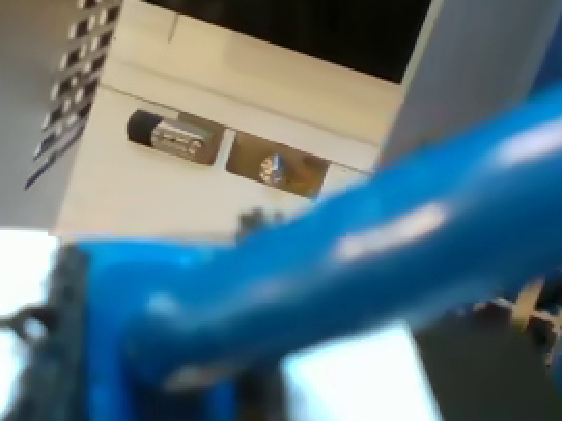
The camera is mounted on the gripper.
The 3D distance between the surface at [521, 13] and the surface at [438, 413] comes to 31 cm.
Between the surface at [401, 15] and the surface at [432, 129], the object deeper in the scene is the surface at [401, 15].
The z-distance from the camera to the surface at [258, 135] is 278 cm.
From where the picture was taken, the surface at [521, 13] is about 38 cm away.
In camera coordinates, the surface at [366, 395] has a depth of 9 cm.
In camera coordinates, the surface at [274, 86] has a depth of 275 cm.
